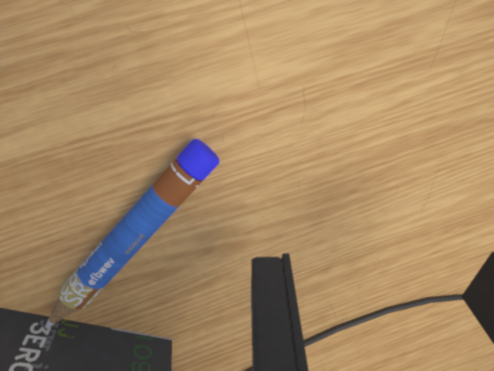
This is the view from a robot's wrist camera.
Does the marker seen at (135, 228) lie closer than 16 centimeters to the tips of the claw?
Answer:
Yes.
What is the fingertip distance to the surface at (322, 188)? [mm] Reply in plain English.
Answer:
Straight-line range from the fingertips to the surface at (322, 188): 53 millimeters.
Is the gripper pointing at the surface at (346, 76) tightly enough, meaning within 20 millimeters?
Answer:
No.
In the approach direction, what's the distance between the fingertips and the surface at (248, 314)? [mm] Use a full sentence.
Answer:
The along-axis distance from the fingertips to the surface at (248, 314) works out to 32 millimeters.
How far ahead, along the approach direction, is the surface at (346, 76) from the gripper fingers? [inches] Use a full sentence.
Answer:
The forward offset of the surface at (346, 76) from the gripper's fingertips along the approach axis is 2.4 inches.
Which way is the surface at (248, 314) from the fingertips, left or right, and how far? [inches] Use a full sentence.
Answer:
Centering the tool tip on the surface at (248, 314) calls for a sideways translation of 1.7 inches to the left.
